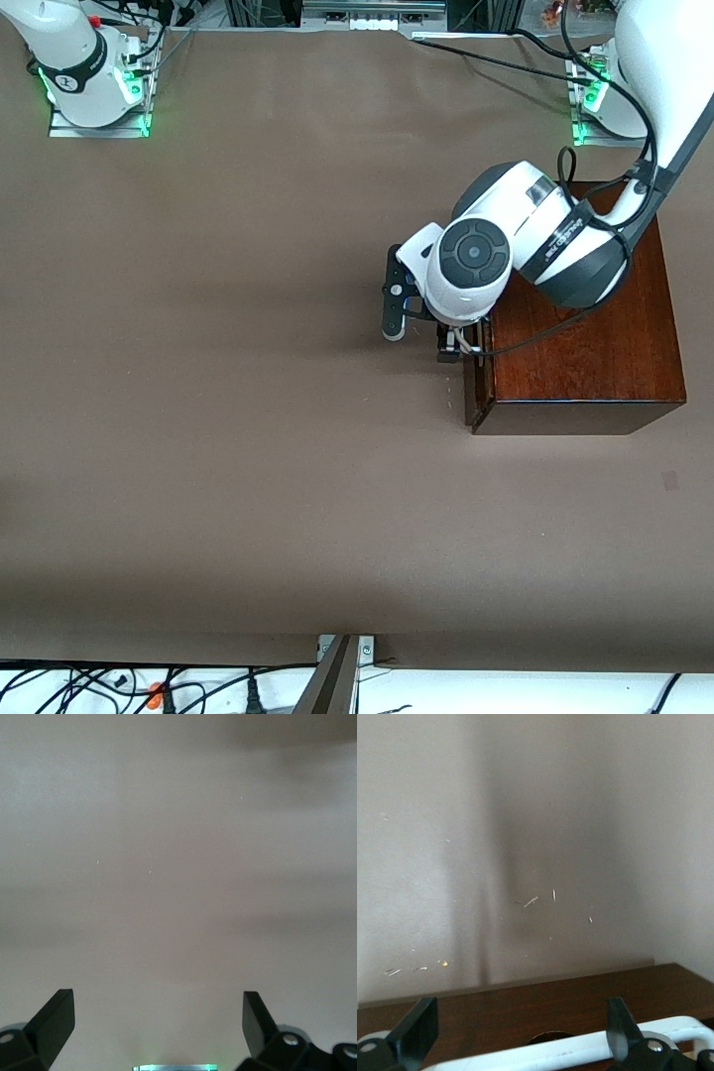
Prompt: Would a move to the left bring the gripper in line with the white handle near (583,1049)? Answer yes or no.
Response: No.

